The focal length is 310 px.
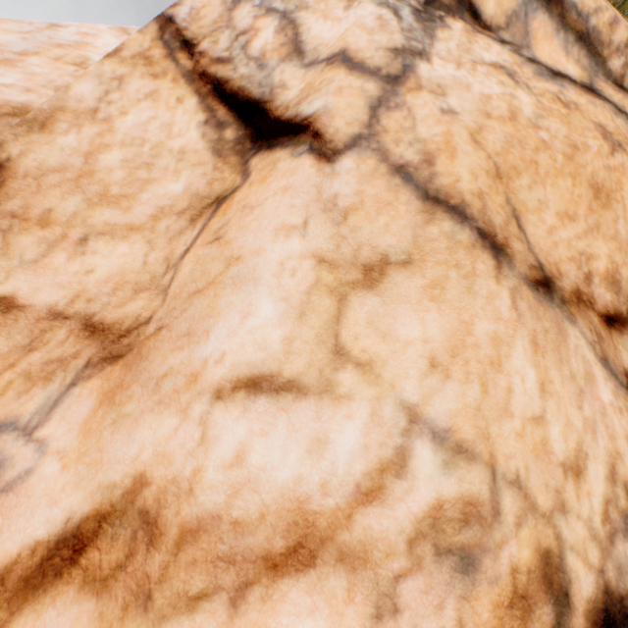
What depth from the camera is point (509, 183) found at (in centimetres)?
304

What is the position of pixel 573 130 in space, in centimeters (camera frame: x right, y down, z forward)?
(310, -218, 375)

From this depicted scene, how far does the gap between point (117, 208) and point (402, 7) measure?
4150mm

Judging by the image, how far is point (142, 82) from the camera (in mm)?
3496

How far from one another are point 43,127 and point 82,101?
48cm

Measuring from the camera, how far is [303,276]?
2.23m

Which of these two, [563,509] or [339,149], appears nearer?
[563,509]

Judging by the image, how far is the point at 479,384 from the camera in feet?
6.77

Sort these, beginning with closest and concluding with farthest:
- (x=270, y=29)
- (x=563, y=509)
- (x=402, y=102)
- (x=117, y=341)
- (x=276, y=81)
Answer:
(x=563, y=509) < (x=117, y=341) < (x=402, y=102) < (x=276, y=81) < (x=270, y=29)

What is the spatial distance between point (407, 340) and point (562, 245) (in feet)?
7.54

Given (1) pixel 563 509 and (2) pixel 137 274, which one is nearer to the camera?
(1) pixel 563 509

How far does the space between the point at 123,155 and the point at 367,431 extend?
11.5 feet

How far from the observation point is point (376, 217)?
2.50 meters

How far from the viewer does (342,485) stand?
1751 millimetres

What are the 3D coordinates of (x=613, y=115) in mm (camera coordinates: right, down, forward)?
(4080, -2704, 4273)

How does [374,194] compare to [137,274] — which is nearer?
[374,194]

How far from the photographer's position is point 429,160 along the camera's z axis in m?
2.82

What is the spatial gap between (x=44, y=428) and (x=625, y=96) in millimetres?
8072

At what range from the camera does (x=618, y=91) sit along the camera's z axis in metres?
4.69

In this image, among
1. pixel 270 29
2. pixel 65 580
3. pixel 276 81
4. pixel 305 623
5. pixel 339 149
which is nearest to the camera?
pixel 305 623

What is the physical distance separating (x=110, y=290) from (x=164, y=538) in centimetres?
215

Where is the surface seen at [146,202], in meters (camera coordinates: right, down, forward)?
(-1.66, -1.11, 3.12)

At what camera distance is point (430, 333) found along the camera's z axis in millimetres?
2164
